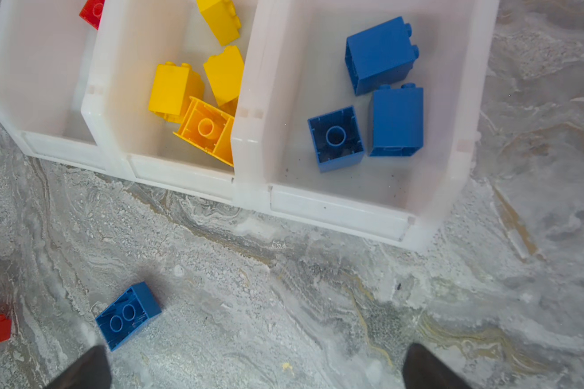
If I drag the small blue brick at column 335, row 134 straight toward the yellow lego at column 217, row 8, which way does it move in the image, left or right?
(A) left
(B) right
A

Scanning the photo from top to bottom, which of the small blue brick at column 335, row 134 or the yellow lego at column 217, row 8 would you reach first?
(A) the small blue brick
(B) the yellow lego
B

